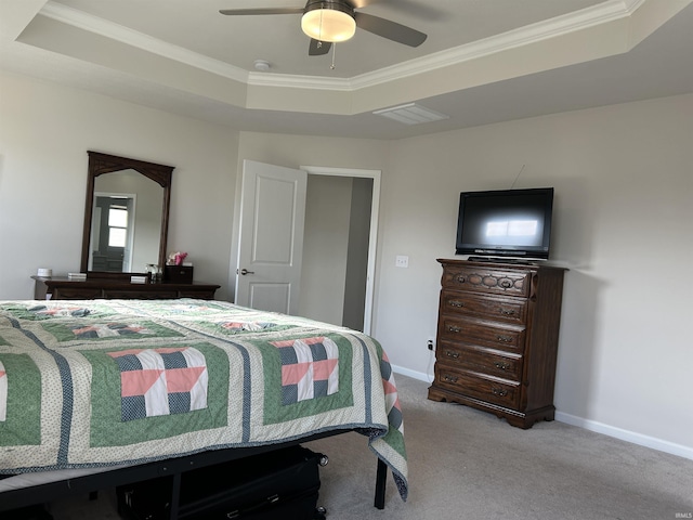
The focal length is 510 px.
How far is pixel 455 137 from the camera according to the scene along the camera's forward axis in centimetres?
476

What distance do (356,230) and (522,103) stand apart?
10.5 feet

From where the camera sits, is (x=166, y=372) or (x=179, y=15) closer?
(x=166, y=372)

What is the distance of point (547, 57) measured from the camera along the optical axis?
3.21 meters

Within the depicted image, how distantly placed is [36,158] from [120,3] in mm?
1465

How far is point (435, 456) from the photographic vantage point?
2.96 m

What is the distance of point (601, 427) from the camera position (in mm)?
3650

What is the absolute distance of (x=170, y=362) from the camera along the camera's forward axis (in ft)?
5.42

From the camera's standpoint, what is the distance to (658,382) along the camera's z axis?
11.2 ft

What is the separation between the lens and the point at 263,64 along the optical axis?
412 centimetres

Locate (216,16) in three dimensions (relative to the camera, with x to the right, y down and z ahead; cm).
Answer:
(-85, -159, 335)

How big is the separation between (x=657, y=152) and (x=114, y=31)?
3857 mm

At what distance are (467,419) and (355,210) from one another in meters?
3.56

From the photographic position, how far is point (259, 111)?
14.7 ft

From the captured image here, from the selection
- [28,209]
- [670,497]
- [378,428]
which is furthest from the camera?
[28,209]

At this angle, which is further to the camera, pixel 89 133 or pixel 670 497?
pixel 89 133

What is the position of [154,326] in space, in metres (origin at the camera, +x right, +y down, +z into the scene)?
(-0.80, 0.28, 2.12)

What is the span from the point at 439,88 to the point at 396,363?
269cm

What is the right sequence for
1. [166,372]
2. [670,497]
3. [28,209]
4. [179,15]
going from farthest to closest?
[28,209], [179,15], [670,497], [166,372]

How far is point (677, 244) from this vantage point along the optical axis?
11.1 feet

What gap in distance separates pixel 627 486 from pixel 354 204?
459cm

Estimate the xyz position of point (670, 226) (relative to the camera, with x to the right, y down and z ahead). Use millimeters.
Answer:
(2166, -221, 3426)

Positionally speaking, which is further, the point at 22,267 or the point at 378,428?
the point at 22,267
